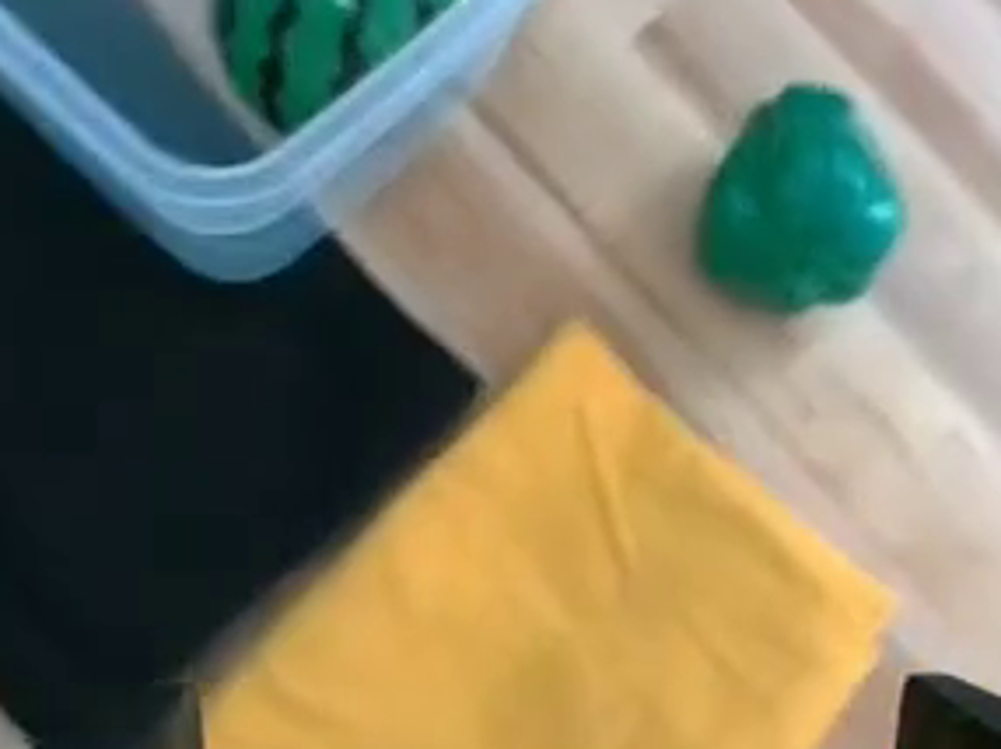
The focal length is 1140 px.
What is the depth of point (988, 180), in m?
0.313
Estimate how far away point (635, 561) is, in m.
0.284
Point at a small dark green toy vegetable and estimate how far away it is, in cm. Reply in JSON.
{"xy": [803, 215], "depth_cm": 26.4}
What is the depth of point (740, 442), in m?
0.299
